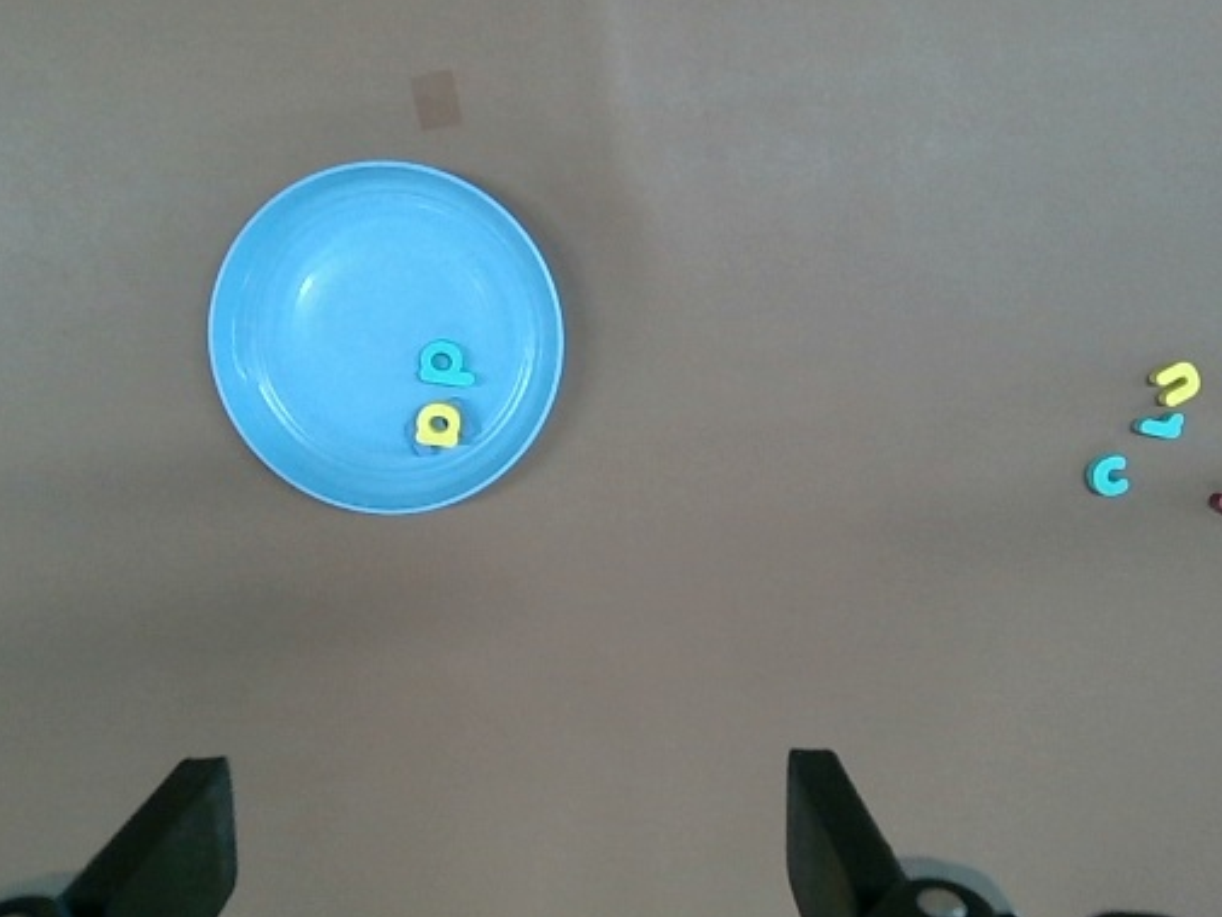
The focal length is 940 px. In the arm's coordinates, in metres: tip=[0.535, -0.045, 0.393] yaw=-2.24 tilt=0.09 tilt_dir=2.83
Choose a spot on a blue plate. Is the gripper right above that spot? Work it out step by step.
Blue plate: pixel (369, 262)
Spot straight below the gripper: (535, 414)
Error right in the image: about -0.093 m
Error up in the image: about 0.087 m
Image right, in the arm's axes = (cos(yaw), sin(yaw)) = (cos(-2.24), sin(-2.24)) = (-0.620, -0.784)
Image up, in the arm's axes = (-sin(yaw), cos(yaw)) = (0.784, -0.620)
Move = error right * image right + error up * image up = -0.093 * (-0.620, -0.784) + 0.087 * (0.784, -0.620) = (0.126, 0.019) m
Target = tip + move = (0.535, -0.045) + (0.126, 0.019) = (0.661, -0.026) m
Length of the move = sqrt(0.126^2 + 0.019^2) = 0.127 m
Lined up (within 0.02 m)? 0.127 >= 0.02, so no
